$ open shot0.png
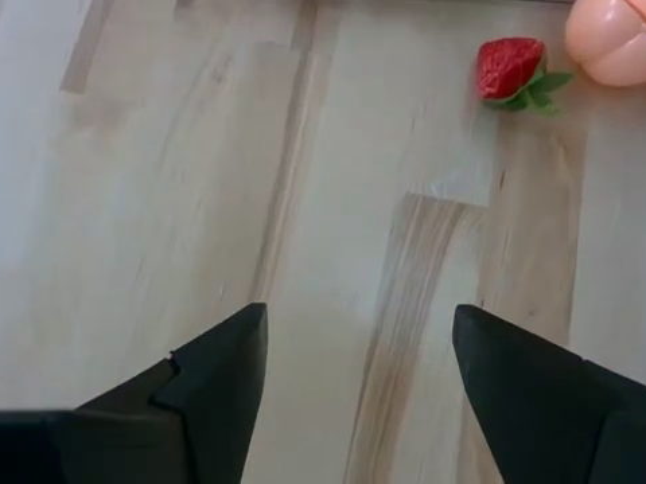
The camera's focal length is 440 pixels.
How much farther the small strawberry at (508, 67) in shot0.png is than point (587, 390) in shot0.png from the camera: 13.2 cm.
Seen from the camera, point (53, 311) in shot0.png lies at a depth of 19.5 cm.
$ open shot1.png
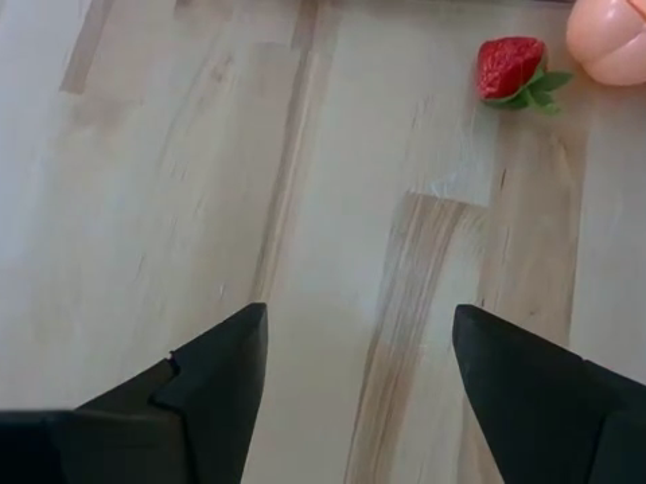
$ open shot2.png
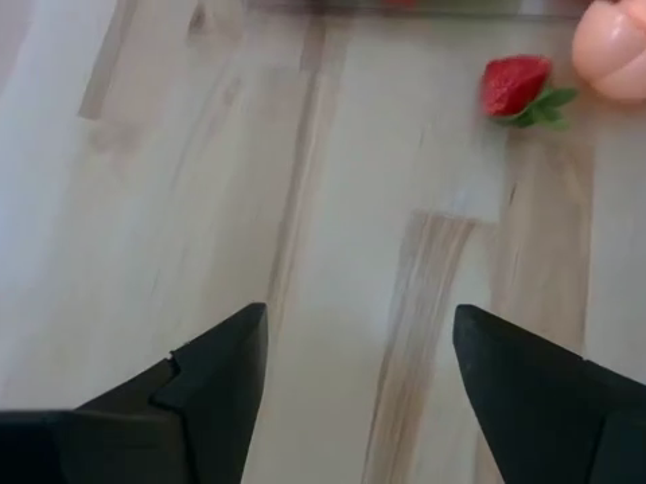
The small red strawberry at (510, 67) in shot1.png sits 19.5 cm from the camera.
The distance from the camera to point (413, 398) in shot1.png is 18.9 cm.
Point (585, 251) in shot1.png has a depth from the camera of 20.2 cm.
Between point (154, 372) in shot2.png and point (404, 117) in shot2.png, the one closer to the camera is point (154, 372) in shot2.png.
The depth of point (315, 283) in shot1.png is 19.8 cm.
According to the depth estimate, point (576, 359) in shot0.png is 7.4 cm from the camera.
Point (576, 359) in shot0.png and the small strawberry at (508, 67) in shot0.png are 16.1 cm apart.
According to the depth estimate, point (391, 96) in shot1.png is 21.8 cm from the camera.
